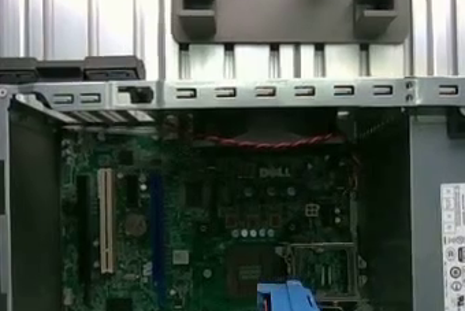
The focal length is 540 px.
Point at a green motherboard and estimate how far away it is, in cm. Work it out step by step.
Position in the image: (177, 225)
Opposite edges: (62, 272), (361, 269)
Size in pixels = √((361 - 62)² + (272 - 269)²) = 299 px
Real size ≈ 24.7 cm
Distance = focal length × real size / size in pixels = 540 × 24.7 / 299 = 44.6 cm
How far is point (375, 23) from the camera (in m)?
0.45
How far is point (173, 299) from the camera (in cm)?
45.5
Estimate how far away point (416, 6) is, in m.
0.48
